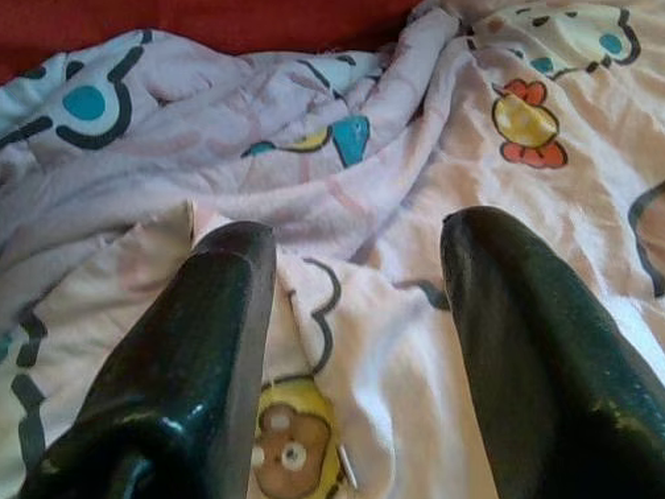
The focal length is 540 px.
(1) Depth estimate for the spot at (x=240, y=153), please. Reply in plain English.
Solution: The spot at (x=240, y=153) appears at a camera distance of 34.8 centimeters.
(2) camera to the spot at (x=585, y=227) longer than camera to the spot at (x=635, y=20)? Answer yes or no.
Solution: No.
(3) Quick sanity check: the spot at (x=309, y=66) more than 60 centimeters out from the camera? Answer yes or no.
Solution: No.
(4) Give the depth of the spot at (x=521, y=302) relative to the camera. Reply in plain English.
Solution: The spot at (x=521, y=302) lies at roughly 6.9 centimeters from the camera.
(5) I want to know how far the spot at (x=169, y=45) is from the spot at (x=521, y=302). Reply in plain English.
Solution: Going straight from the spot at (x=169, y=45) to the spot at (x=521, y=302) covers 39.5 centimeters.
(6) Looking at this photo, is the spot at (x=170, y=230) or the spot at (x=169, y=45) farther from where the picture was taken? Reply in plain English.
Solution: Of the two, the spot at (x=170, y=230) and the spot at (x=169, y=45), the farther is the spot at (x=169, y=45).
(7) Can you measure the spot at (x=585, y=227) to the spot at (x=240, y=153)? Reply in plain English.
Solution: The straight-line distance between the spot at (x=585, y=227) and the spot at (x=240, y=153) is 26.9 centimeters.
